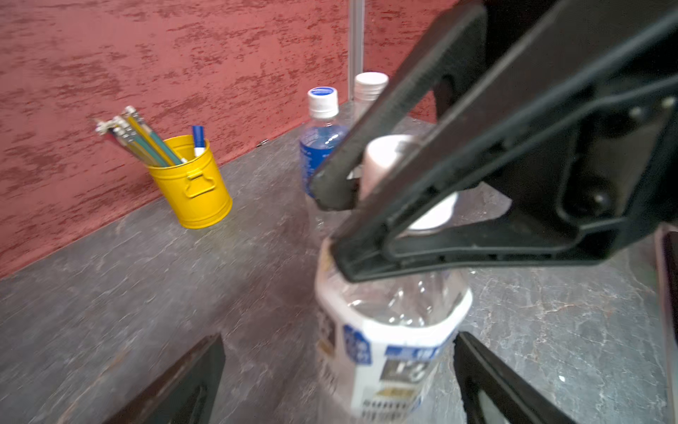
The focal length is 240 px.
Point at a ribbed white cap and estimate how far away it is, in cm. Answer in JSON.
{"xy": [323, 98], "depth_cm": 24.2}
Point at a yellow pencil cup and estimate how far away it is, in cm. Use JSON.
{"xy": [191, 186], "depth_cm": 35.7}
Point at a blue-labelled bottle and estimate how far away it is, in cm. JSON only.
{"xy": [323, 133], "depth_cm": 26.4}
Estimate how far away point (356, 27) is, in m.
0.715
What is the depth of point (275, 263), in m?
0.353
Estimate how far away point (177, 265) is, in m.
0.356
